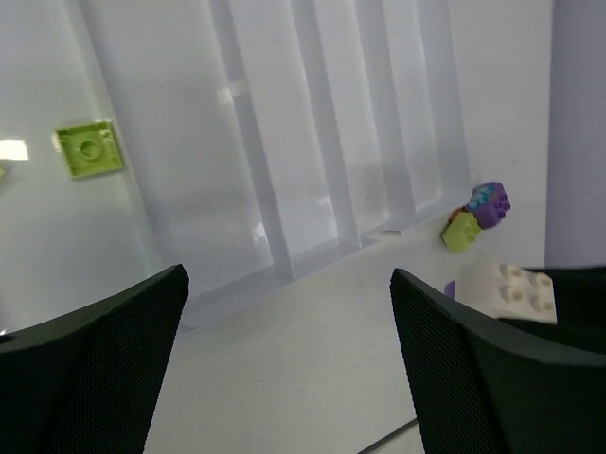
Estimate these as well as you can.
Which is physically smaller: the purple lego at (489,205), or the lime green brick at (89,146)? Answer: The lime green brick.
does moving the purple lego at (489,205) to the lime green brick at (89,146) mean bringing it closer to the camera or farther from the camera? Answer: Closer.
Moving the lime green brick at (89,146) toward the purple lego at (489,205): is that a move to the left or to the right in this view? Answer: Right.
